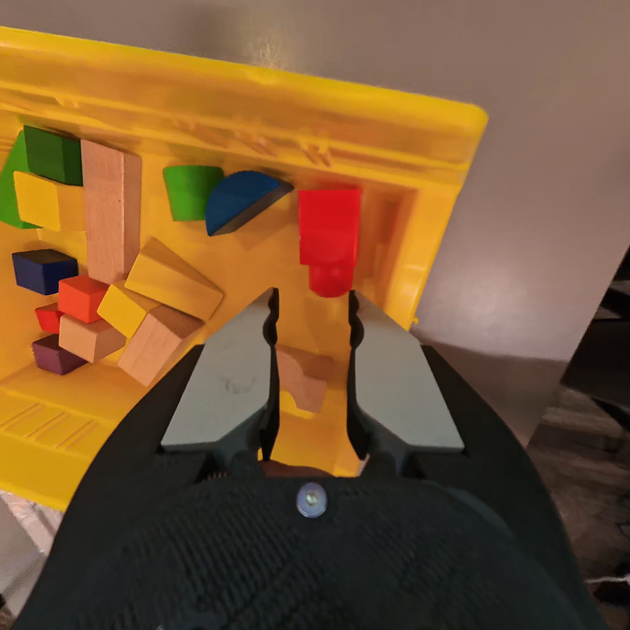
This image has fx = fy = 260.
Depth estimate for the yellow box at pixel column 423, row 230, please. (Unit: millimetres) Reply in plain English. Seen from the camera, the yellow box at pixel column 423, row 230 lies at a depth of 115 mm.
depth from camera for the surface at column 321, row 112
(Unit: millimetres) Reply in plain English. Looking through the camera, the surface at column 321, row 112 is about 69 mm away.
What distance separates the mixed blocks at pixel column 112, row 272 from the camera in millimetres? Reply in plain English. The mixed blocks at pixel column 112, row 272 appears at a camera distance of 193 mm.
